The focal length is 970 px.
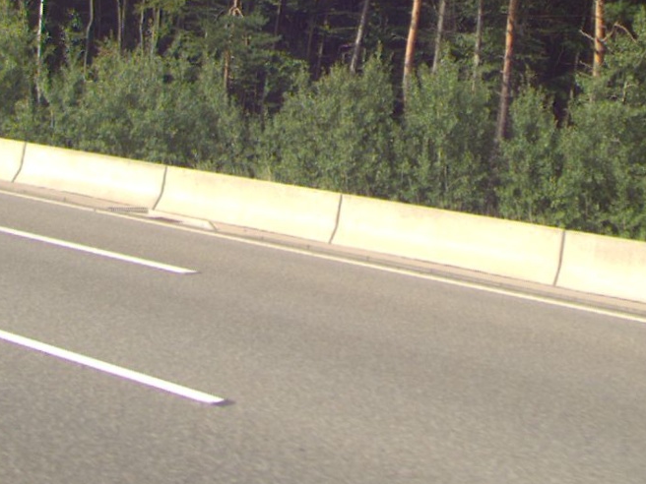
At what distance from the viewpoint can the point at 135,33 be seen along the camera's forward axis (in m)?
59.5

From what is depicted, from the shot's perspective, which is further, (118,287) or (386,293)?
(386,293)

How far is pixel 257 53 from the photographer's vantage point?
153 feet

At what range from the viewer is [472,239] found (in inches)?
558

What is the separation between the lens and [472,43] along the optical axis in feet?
137

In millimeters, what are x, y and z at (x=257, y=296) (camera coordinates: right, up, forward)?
(-654, -506, 9674)

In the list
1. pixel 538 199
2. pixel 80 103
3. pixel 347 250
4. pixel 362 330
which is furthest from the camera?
pixel 80 103

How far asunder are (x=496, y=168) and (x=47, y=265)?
22.5 meters

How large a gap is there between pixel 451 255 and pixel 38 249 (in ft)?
20.0

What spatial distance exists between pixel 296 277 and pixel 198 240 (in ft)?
9.60

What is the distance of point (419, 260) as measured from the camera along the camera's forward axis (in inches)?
563

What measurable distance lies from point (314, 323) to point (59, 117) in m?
32.3

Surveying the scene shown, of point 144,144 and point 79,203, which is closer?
point 79,203

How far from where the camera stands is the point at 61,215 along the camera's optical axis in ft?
47.6

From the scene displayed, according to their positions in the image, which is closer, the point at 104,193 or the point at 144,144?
the point at 104,193

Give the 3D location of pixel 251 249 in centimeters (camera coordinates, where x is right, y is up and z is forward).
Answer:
(-100, -9, 1363)

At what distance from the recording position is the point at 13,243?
1084cm

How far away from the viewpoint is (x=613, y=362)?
8.66m

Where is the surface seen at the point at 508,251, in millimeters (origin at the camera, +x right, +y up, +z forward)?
(2611, -111, 13913)

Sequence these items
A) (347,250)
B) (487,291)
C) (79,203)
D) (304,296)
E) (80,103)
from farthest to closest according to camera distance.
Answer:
(80,103) → (79,203) → (347,250) → (487,291) → (304,296)

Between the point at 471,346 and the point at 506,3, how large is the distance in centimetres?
3960

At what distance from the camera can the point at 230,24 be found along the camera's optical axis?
142 feet

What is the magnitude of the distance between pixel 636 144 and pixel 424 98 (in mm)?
6600
